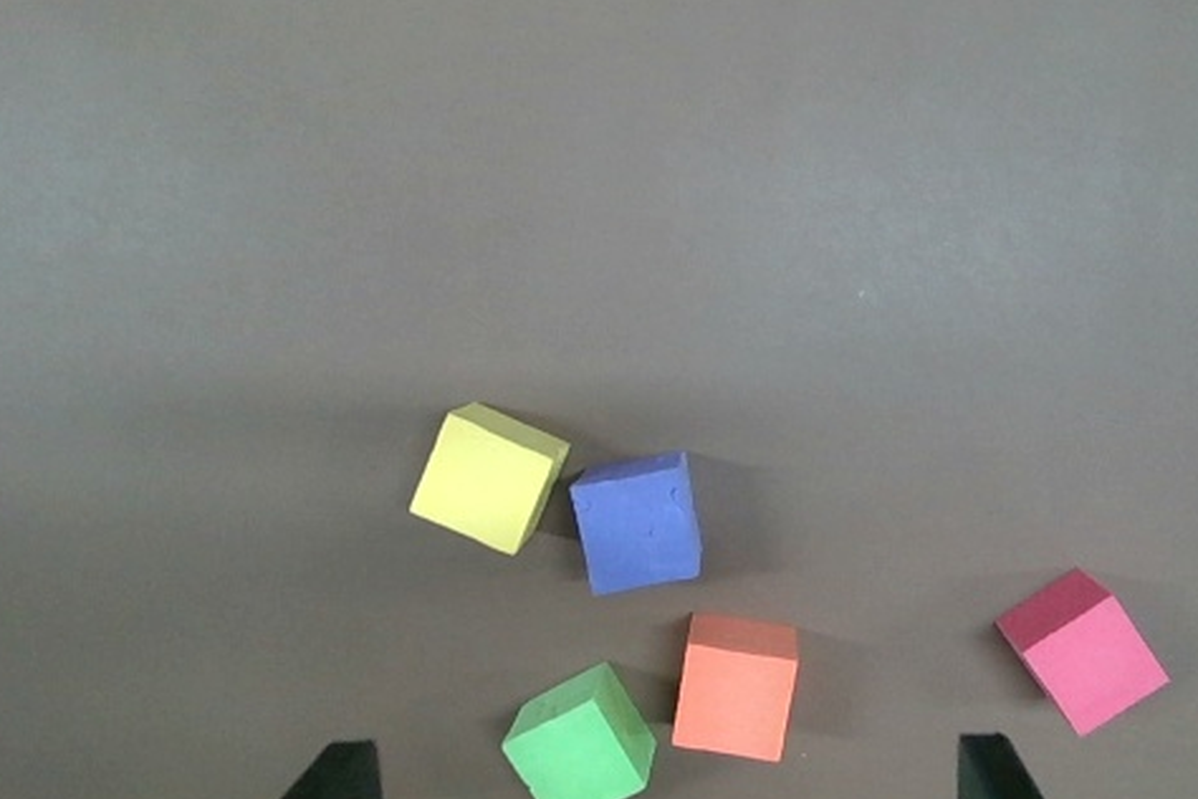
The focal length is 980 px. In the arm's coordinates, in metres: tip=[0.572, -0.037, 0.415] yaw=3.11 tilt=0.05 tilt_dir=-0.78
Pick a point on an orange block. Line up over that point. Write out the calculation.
Orange block: at (739, 681)
Spot straight below the gripper: (738, 437)
Offset right in the picture ≈ 0.001 m
Offset up in the picture ≈ -0.127 m
Picture right, in the arm's axes = (cos(yaw), sin(yaw)) = (cos(3.11), sin(3.11)) = (-1.000, 0.032)
Picture up, in the arm's axes = (-sin(yaw), cos(yaw)) = (-0.032, -1.000)
Move = offset right × picture right + offset up × picture up = 0.001 × (-1.000, 0.032) + (-0.127) × (-0.032, -1.000) = (0.003, 0.127) m
New position = tip + move = (0.572, -0.037) + (0.003, 0.127) = (0.575, 0.090) m
Length of the move = √(0.003² + 0.127²) = 0.127 m
Already lined up (within 0.02 m)? 0.127 ≥ 0.02, so no
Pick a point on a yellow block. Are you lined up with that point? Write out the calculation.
Yellow block: at (491, 471)
Spot straight below the gripper: (738, 437)
Offset right in the picture ≈ -0.131 m
Offset up in the picture ≈ -0.010 m
Picture right, in the arm's axes = (cos(yaw), sin(yaw)) = (cos(3.11), sin(3.11)) = (-1.000, 0.032)
Picture up, in the arm's axes = (-sin(yaw), cos(yaw)) = (-0.032, -1.000)
Move = offset right × picture right + offset up × picture up = -0.131 × (-1.000, 0.032) + (-0.010) × (-0.032, -1.000) = (0.131, 0.006) m
New position = tip + move = (0.572, -0.037) + (0.131, 0.006) = (0.703, -0.031) m
Length of the move = √(0.131² + 0.006²) = 0.131 m
Lined up (within 0.02 m)? 0.131 ≥ 0.02, so no
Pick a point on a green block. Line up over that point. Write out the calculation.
Green block: at (582, 744)
Spot straight below the gripper: (738, 437)
Offset right in the picture ≈ -0.087 m
Offset up in the picture ≈ -0.164 m
Picture right, in the arm's axes = (cos(yaw), sin(yaw)) = (cos(3.11), sin(3.11)) = (-1.000, 0.032)
Picture up, in the arm's axes = (-sin(yaw), cos(yaw)) = (-0.032, -1.000)
Move = offset right × picture right + offset up × picture up = -0.087 × (-1.000, 0.032) + (-0.164) × (-0.032, -1.000) = (0.092, 0.161) m
New position = tip + move = (0.572, -0.037) + (0.092, 0.161) = (0.664, 0.124) m
Length of the move = √(0.092² + 0.161²) = 0.185 m
Already lined up (within 0.02 m)? 0.185 ≥ 0.02, so no
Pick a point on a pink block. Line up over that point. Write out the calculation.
Pink block: at (1070, 630)
Spot straight below the gripper: (738, 437)
Offset right in the picture ≈ 0.181 m
Offset up in the picture ≈ -0.100 m
Picture right, in the arm's axes = (cos(yaw), sin(yaw)) = (cos(3.11), sin(3.11)) = (-1.000, 0.032)
Picture up, in the arm's axes = (-sin(yaw), cos(yaw)) = (-0.032, -1.000)
Move = offset right × picture right + offset up × picture up = 0.181 × (-1.000, 0.032) + (-0.100) × (-0.032, -1.000) = (-0.178, 0.106) m
New position = tip + move = (0.572, -0.037) + (-0.178, 0.106) = (0.394, 0.069) m
Length of the move = √((-0.178)² + 0.106²) = 0.207 m
Already lined up (within 0.02 m)? 0.207 ≥ 0.02, so no
